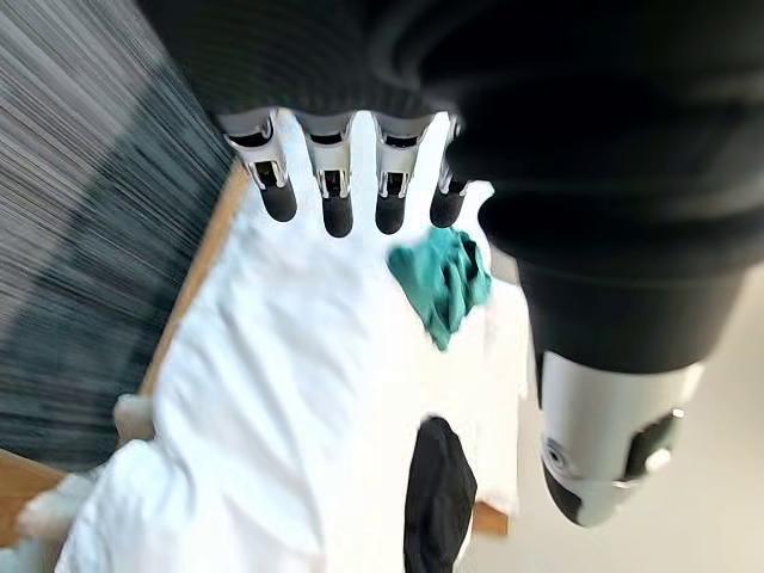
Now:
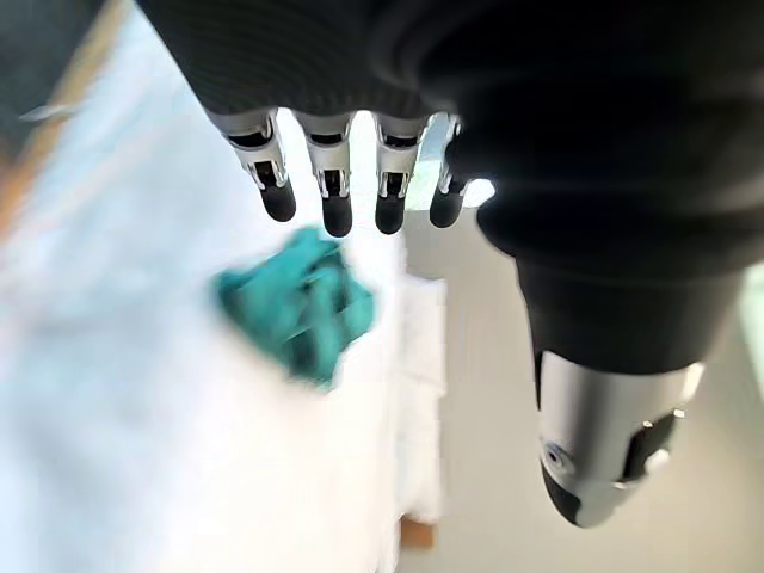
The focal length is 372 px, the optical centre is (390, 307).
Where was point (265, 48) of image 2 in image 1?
on the gripper
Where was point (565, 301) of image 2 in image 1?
on the gripper
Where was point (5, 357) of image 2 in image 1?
[320, 278]
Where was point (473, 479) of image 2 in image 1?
hidden
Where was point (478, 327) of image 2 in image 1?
hidden
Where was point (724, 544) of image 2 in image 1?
out of view
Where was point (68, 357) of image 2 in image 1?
[353, 281]
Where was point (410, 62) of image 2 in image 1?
on the gripper
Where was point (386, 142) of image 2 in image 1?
on the gripper
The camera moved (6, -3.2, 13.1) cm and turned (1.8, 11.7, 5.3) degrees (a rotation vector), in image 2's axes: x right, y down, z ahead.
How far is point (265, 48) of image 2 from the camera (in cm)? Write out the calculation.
In image 1: it moves with the camera, so can't triangulate
Estimated depth: about 6.3 cm
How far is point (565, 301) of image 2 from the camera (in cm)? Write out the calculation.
In image 1: it moves with the camera, so can't triangulate
Estimated depth: about 6.5 cm
